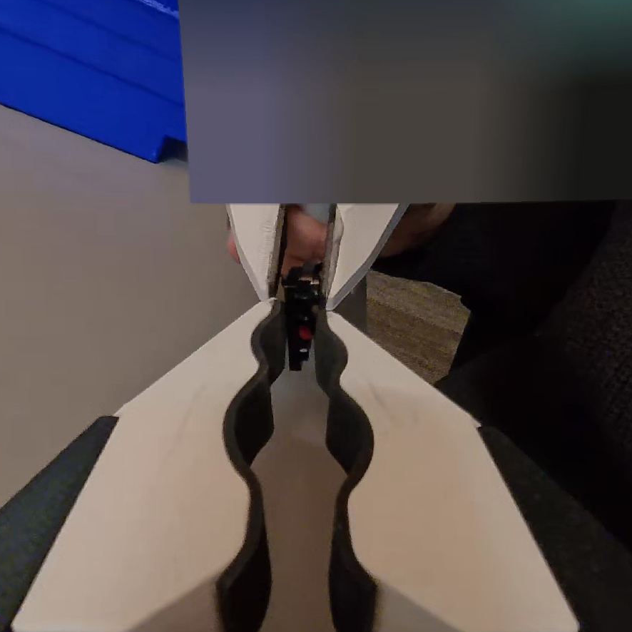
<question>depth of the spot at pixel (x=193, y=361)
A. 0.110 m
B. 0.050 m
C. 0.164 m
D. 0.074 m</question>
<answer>A.</answer>
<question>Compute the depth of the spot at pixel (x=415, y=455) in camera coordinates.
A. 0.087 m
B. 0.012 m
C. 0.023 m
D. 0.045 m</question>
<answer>A.</answer>
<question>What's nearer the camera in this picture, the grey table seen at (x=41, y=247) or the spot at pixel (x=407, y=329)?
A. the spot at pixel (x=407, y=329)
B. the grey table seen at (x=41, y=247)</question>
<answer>B.</answer>
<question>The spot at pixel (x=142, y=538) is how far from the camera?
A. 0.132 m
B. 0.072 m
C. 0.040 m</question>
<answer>B.</answer>
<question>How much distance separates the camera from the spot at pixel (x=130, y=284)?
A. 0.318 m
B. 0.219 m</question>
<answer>A.</answer>
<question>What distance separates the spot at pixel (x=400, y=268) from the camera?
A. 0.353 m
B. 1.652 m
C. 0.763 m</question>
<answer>A.</answer>
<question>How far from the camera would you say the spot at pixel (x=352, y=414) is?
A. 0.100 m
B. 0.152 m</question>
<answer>A.</answer>
